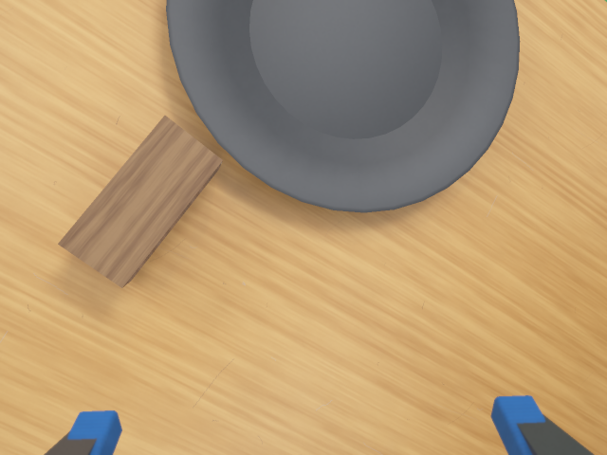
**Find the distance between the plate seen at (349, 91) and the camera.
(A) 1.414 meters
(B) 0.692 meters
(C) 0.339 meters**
(C)

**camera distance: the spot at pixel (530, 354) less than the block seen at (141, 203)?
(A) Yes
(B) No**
(B)

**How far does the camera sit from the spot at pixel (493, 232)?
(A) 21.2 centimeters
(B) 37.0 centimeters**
(B)

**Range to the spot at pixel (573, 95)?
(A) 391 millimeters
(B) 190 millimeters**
(A)

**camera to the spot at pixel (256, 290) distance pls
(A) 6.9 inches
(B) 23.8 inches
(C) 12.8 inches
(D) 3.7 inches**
(C)

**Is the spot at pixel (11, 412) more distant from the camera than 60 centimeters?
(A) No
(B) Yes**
(A)

